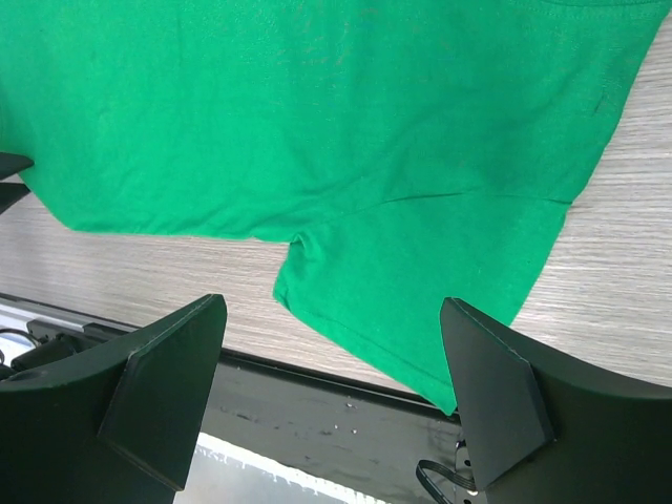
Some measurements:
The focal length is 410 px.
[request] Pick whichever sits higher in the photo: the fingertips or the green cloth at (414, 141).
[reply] the green cloth at (414, 141)
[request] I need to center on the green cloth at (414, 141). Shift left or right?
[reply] right
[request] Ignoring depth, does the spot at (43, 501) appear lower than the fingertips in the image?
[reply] yes
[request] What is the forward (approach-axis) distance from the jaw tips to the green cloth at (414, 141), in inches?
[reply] 5.4
